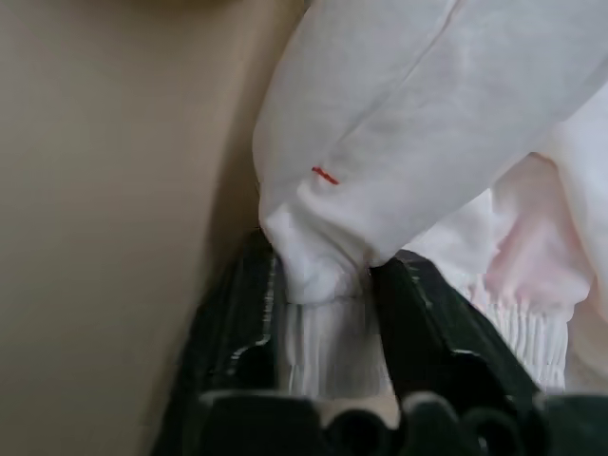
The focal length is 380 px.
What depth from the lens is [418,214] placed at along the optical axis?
7.8cm

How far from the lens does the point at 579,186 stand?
0.335 ft

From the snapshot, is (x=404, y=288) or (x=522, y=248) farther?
(x=522, y=248)

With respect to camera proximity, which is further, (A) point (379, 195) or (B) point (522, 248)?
(B) point (522, 248)

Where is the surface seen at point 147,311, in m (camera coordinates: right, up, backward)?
(-0.034, -0.019, -0.084)

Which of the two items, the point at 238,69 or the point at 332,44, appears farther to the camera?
the point at 238,69

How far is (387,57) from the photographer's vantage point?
6.7cm

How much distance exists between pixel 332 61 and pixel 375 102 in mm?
11

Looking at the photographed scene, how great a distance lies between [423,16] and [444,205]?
0.117 ft

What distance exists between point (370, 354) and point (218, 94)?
73 millimetres

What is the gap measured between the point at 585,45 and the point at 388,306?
6.0 centimetres

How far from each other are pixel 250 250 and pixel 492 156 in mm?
53

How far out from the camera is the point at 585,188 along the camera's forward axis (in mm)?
102

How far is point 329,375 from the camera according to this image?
0.086 metres

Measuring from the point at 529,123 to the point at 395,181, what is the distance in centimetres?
2.8

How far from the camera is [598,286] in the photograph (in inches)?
4.31

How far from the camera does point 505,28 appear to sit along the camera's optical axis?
66mm

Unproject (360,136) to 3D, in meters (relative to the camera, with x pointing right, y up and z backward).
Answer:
(0.012, 0.018, -0.073)

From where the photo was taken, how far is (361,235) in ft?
0.258

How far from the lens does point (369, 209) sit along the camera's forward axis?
0.252ft

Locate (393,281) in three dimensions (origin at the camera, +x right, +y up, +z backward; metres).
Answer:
(0.019, -0.011, -0.075)
